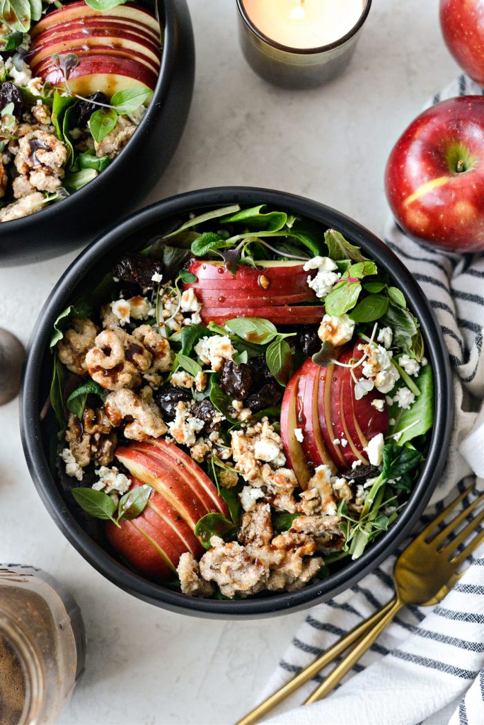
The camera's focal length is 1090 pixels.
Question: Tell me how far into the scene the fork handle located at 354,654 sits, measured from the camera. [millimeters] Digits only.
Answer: 705

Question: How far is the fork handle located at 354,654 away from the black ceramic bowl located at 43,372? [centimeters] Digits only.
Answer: 27.0

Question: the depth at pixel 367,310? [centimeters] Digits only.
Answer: 65.0

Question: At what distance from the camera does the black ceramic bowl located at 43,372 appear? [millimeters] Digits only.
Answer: 651

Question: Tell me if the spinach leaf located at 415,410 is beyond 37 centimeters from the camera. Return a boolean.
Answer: true

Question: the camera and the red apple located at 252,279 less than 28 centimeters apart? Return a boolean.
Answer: false

